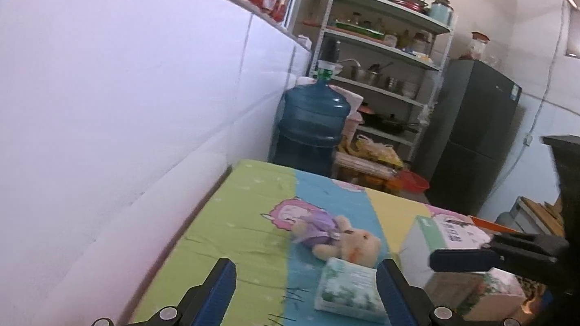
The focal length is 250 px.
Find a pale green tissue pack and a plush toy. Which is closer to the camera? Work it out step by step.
Pale green tissue pack: at (348, 291), depth ≈ 21.0 cm
Plush toy: at (329, 236), depth ≈ 27.2 cm
Compare the depths: 21.0 < 27.2
Closer to the camera: pale green tissue pack
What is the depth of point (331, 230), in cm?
27.9
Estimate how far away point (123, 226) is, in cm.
16.3
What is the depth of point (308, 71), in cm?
176.7
